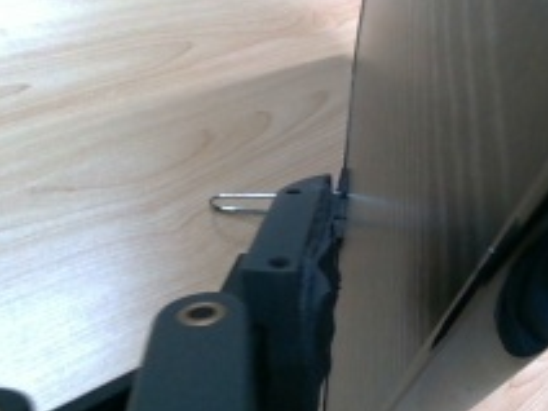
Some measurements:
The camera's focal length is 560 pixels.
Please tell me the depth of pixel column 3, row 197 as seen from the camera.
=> 287 mm
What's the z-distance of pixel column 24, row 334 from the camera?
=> 260 mm
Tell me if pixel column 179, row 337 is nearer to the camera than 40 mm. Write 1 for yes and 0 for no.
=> 0
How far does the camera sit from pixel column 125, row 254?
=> 290 mm
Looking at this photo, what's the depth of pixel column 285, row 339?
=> 83 mm
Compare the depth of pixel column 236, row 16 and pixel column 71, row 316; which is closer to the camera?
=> pixel column 71, row 316
